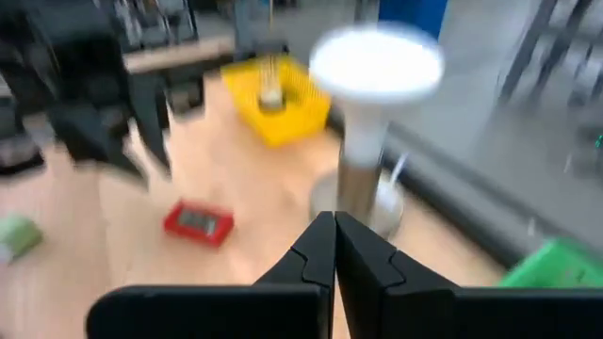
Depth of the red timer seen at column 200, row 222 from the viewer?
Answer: 11.9 inches
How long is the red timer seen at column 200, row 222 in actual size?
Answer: 2.6 inches
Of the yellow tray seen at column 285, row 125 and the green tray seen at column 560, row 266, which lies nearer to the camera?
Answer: the green tray
